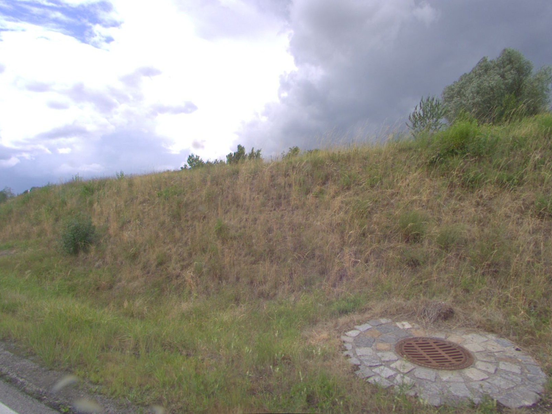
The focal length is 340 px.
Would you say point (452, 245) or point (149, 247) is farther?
point (149, 247)

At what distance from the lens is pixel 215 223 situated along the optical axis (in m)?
9.30

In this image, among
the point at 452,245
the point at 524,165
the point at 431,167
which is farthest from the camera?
the point at 431,167

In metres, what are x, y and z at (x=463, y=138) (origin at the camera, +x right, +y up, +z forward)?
(4.59, 1.61, 8.24)

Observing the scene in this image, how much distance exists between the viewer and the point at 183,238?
9.33 meters

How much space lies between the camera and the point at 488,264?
5217 millimetres

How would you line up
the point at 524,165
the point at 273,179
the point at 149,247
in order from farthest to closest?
the point at 273,179, the point at 149,247, the point at 524,165

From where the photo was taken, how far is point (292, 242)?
7.53 metres

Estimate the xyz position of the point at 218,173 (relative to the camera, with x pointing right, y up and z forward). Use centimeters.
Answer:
(-213, 123, 1275)

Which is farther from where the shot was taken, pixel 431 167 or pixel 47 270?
pixel 47 270

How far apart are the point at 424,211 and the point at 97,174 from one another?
16.5 meters

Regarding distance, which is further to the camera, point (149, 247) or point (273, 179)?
point (273, 179)

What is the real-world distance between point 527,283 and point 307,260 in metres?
3.58

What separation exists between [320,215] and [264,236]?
4.64 feet

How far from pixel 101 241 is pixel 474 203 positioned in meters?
10.6

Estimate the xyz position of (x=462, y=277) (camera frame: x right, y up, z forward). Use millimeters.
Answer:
(2905, -1052, 5225)

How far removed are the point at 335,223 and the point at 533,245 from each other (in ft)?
11.8

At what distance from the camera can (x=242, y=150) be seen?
57.7 meters

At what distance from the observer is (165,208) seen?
11.8 m

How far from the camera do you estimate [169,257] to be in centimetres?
878

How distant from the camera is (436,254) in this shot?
5797 mm

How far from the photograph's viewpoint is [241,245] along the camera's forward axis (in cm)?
808

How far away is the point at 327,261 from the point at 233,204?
4247 mm
